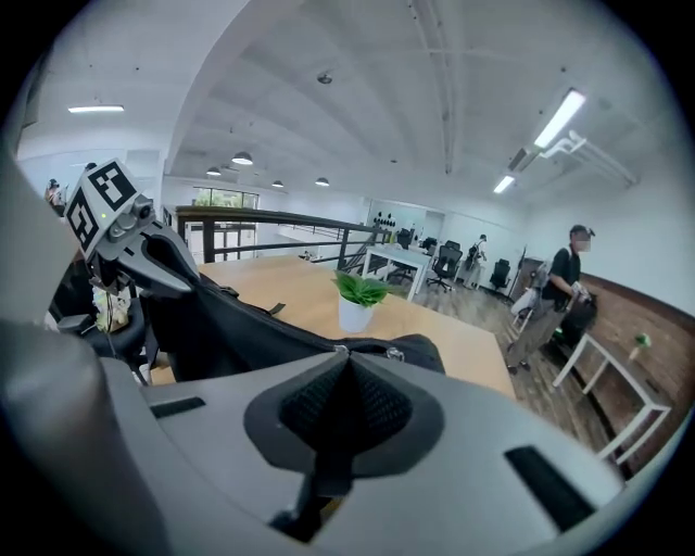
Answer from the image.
### the depth at point 217,264 (metres)?
0.66 meters

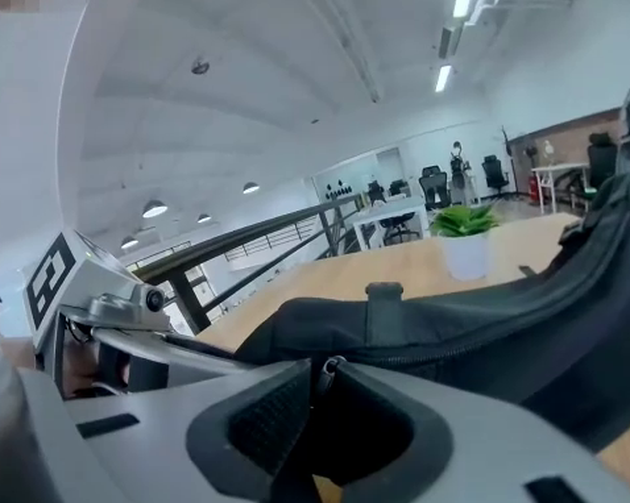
### the depth at point 274,340 (metres)?
0.12 meters

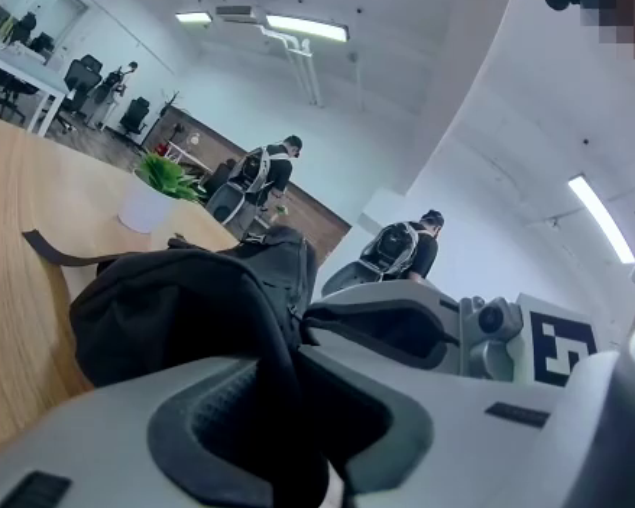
### the depth at point 459,187 (metres)?
2.73 meters

